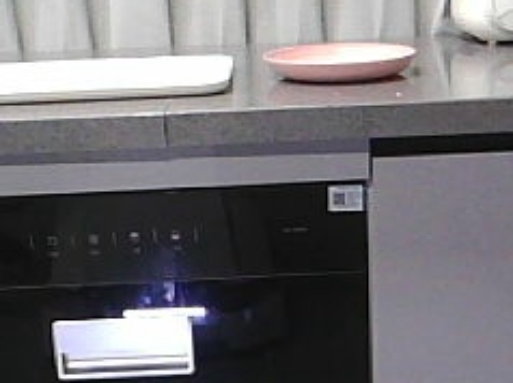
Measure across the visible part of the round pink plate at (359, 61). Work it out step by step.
Physical size ≈ 18.7 cm
Opposite edges: (266, 61), (410, 61)
Size in pixels = 410 - 266 = 144 px
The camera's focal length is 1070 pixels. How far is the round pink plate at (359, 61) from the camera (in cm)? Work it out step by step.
Depth = focal length * physical size / size in pixels = 1070 * 18.7 / 144 = 139.0 cm
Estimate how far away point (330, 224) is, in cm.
122.2
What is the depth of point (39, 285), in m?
1.24
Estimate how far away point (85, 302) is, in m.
1.25
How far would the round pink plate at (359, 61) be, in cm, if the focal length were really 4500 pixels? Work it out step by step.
Depth = focal length * physical size / size in pixels = 4500 * 18.7 / 144 = 584.4 cm
